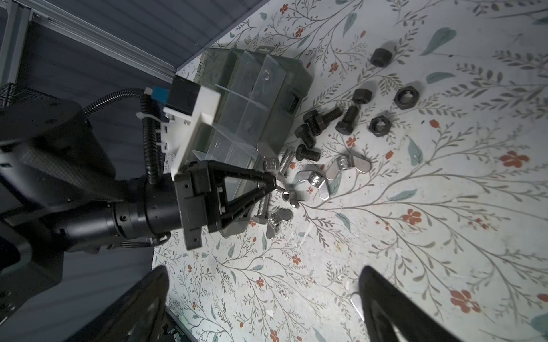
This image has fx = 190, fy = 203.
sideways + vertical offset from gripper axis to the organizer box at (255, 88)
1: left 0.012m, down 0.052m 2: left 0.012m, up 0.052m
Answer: 2
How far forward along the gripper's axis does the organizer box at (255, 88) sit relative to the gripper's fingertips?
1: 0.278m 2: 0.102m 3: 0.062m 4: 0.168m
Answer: 1
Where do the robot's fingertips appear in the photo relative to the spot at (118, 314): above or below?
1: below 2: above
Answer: 2
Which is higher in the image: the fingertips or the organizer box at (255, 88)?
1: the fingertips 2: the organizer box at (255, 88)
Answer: 2
